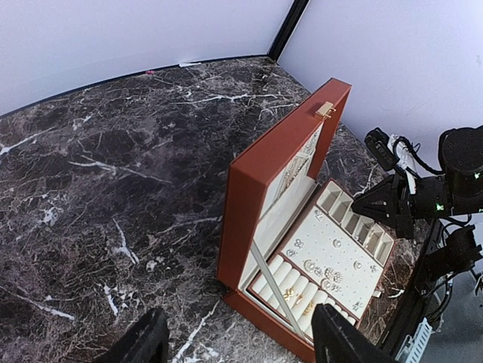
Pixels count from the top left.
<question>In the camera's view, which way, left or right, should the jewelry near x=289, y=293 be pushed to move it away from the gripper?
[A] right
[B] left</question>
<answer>[A]</answer>
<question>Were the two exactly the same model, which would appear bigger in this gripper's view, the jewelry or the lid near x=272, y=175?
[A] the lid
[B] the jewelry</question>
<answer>[A]</answer>
